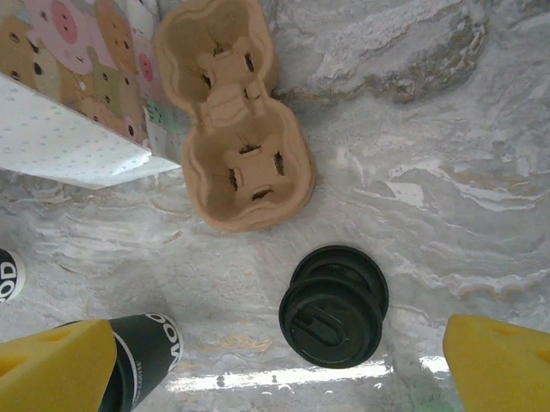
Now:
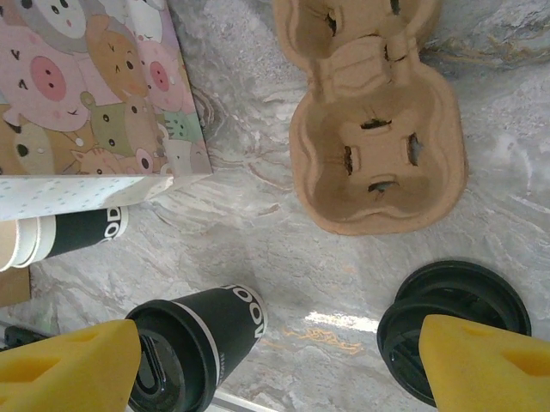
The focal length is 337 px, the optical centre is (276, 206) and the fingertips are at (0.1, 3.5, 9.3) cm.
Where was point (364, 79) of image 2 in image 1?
[233, 111]
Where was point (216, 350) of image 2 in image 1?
[132, 360]
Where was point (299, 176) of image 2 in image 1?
[193, 191]
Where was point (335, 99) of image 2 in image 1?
[215, 131]
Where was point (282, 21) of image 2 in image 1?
[166, 76]
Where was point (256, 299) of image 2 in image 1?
[169, 322]
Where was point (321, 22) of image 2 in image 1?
[198, 79]
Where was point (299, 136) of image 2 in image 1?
[189, 159]
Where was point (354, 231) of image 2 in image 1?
[242, 224]
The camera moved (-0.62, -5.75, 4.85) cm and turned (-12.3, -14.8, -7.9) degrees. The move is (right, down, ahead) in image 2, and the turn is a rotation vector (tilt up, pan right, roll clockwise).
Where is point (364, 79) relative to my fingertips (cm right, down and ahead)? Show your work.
Match in image 1: (233, 111)
Lens distortion: small
Corrected for the turn = (233, 111) rotated by (12.3, 14.8, 7.9) degrees = (341, 26)
Shift in y = 26 - 79 = -53 px
Pixels from centre = 26 - 206 = -180 px
Depth = (focal length · move down - pixels from centre · move ahead) / shift = (337 · (-5.75) - (-180) · 4.85) / (-53) = (-1937.75 - (-873)) / (-53) = -1064.75 / (-53) = 20.1 cm
Right of the camera = (x - centre x) · depth / focal length = (364 - 276) · 20.1 / 337 = 5.2 cm
Down from the camera = (y - centre y) · depth / focal length = (79 - 206) · 20.1 / 337 = -7.6 cm
Offset = (right, down, depth) - fingertips = (5.2, -7.6, 20.1) - (0.1, 3.5, 9.3) = (5.1, -11.1, 10.8) cm
Between the fingers? no
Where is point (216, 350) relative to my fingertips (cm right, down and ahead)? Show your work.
Match in image 1: (132, 360)
Lens distortion: small
Corrected for the turn = (132, 360) rotated by (12.3, 14.8, 7.9) degrees = (220, 259)
Shift in y = 259 - 350 = -91 px
Pixels from centre = 259 - 206 = 53 px
Depth = (focal length · move down - pixels from centre · move ahead) / shift = (337 · (-5.75) - 53 · 4.85) / (-91) = (-1937.75 - 257.05) / (-91) = -2194.8 / (-91) = 24.1 cm
Right of the camera ≈ -4.3 cm
Down from the camera ≈ 10.5 cm
Offset = (right, down, depth) - fingertips = (-4.3, 10.5, 24.1) - (0.1, 3.5, 9.3) = (-4.4, 7.0, 14.8) cm
Between the fingers? no
